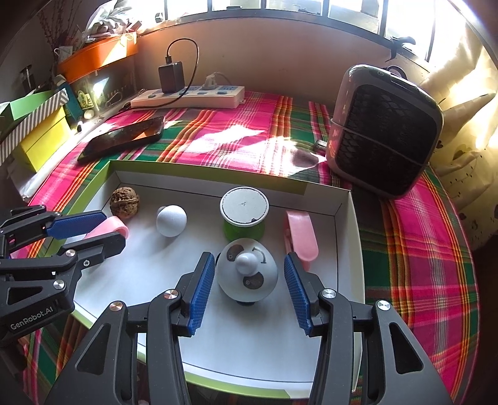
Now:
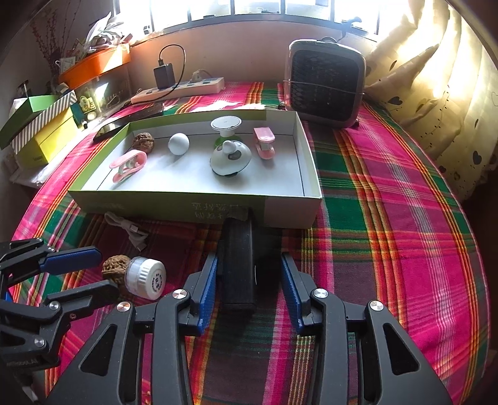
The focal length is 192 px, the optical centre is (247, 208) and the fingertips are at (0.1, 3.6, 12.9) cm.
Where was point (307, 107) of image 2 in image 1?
[357, 169]
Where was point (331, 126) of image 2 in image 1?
[379, 196]
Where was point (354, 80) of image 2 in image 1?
[426, 147]
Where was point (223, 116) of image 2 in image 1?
[241, 185]
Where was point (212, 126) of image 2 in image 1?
[222, 212]
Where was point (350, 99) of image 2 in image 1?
[413, 171]
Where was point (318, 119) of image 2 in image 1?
[366, 186]
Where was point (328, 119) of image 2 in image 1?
[379, 189]
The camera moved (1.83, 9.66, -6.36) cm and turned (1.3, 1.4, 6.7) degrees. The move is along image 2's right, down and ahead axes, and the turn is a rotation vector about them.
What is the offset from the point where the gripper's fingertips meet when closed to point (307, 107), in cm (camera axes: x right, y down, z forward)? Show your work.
Same point in image 1: (357, 169)
Lens distortion: too large to triangulate
Estimated depth: about 24.1 cm
Right of the camera: about 8.8 cm
Down from the camera: about -14.7 cm
Offset = (right, down, depth) - fingertips = (8.8, -14.7, 24.1) - (0.1, 3.6, 12.9) = (8.7, -18.3, 11.2) cm
Between the fingers? no
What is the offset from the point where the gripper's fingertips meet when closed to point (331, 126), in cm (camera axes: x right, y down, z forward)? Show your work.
Same point in image 1: (379, 196)
Lens distortion: too large to triangulate
Estimated depth: about 24.9 cm
Right of the camera: about 12.6 cm
Down from the camera: about -12.4 cm
Offset = (right, down, depth) - fingertips = (12.6, -12.4, 24.9) - (0.1, 3.6, 12.9) = (12.5, -16.0, 12.0) cm
Between the fingers? no
